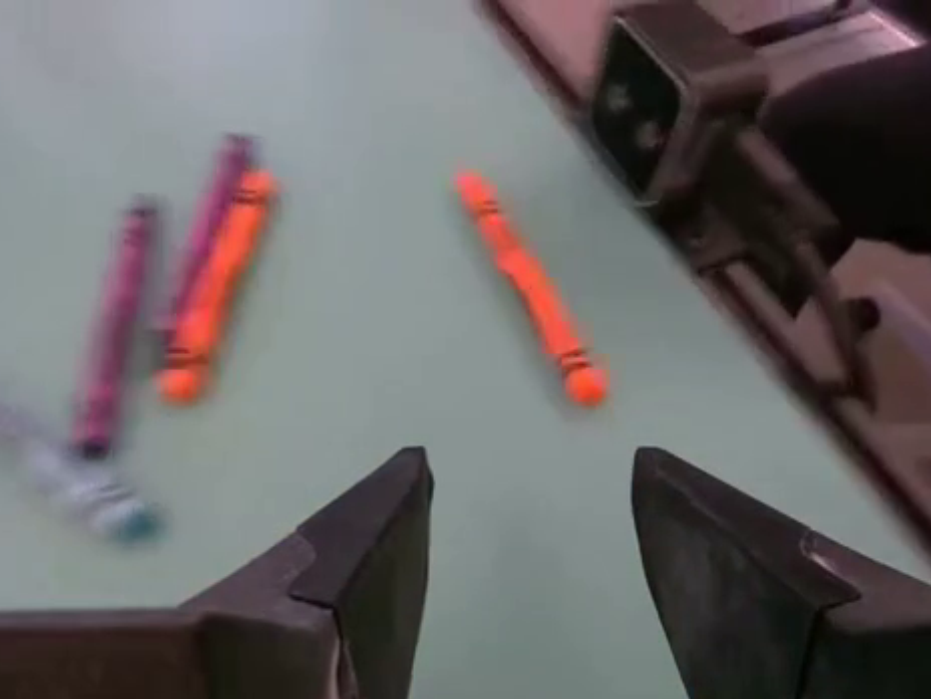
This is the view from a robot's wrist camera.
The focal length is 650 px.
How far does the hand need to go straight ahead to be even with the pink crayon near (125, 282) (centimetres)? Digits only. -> 9.0
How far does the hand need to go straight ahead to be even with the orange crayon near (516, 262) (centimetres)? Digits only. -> 9.7
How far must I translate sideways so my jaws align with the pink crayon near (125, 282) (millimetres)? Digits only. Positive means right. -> -112
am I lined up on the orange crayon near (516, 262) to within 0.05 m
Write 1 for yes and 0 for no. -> 1
